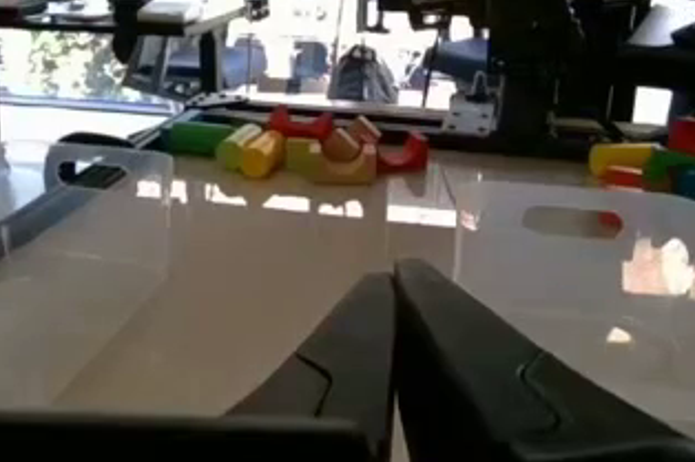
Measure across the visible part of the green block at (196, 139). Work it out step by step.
True span ≈ 5.9 cm
Edge pixels: (167, 139), (222, 139)
Span in pixels = 222 - 167 = 55 px
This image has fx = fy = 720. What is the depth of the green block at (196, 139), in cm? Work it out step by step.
Depth = focal length · true span / span in pixels = 720 · 5.9 / 55 = 77.2 cm
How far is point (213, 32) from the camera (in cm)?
241.6
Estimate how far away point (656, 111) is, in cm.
101.5
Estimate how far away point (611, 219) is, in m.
0.430
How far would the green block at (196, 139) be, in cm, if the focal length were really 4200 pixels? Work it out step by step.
Depth = focal length · true span / span in pixels = 4200 · 5.9 / 55 = 450.5 cm
